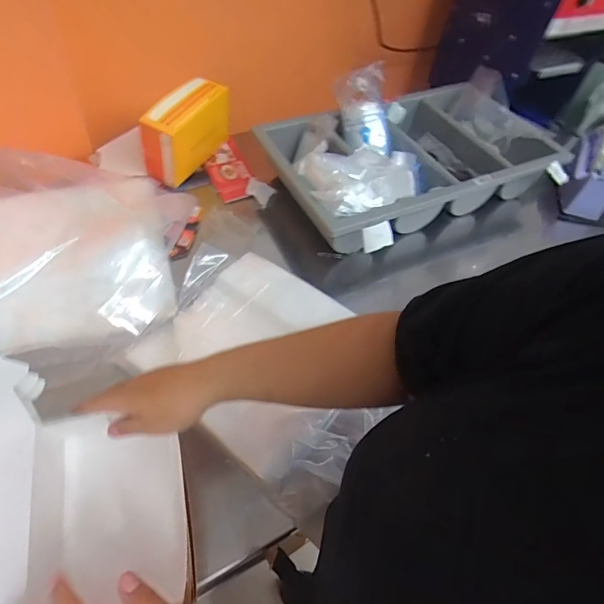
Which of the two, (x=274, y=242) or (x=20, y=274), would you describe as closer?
(x=20, y=274)

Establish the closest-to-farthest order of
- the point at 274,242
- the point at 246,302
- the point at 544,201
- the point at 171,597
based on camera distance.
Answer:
the point at 171,597
the point at 246,302
the point at 274,242
the point at 544,201

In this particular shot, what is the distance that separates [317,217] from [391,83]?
673mm

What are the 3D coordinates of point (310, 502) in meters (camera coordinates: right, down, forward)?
(0.008, 0.210, 0.432)

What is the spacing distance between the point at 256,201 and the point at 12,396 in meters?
0.48

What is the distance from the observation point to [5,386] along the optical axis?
14.14 inches

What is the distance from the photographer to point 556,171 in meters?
0.72

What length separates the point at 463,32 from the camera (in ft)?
2.91

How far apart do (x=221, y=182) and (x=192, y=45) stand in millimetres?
551

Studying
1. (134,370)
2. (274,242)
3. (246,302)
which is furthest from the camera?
(274,242)

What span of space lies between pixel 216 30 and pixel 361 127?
1.844 feet

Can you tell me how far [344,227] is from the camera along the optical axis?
1.897ft

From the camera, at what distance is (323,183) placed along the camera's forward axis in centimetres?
60.2

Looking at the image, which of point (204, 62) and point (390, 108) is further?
point (204, 62)

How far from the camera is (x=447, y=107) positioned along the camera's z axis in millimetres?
803

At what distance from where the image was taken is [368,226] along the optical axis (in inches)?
23.47

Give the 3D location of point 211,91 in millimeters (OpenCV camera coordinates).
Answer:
(-156, -360, 693)

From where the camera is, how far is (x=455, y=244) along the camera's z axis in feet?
2.52

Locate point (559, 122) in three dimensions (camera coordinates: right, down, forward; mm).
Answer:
(591, -413, 974)

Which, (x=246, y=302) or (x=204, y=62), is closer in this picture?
(x=246, y=302)

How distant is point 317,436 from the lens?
46.1 cm

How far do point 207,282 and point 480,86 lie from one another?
65.2 cm

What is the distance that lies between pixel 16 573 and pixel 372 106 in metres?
0.77
